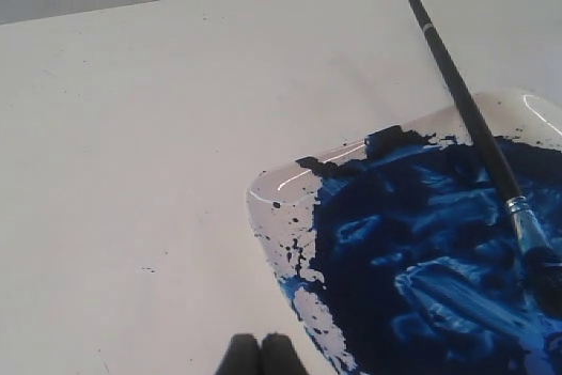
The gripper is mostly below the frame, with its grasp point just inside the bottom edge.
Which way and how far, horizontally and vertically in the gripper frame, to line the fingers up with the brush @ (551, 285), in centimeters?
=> It's 14.0 cm to the right and 4.0 cm down.
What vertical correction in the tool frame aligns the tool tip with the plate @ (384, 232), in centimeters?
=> The up/down move of the end effector in its own frame that lines it up with the plate @ (384, 232) is 3.0 cm down.
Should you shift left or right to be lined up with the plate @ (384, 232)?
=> Right, judging by the image.
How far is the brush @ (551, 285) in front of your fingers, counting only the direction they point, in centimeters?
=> Close to 12.6 cm.
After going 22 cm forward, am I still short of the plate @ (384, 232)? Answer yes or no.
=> no
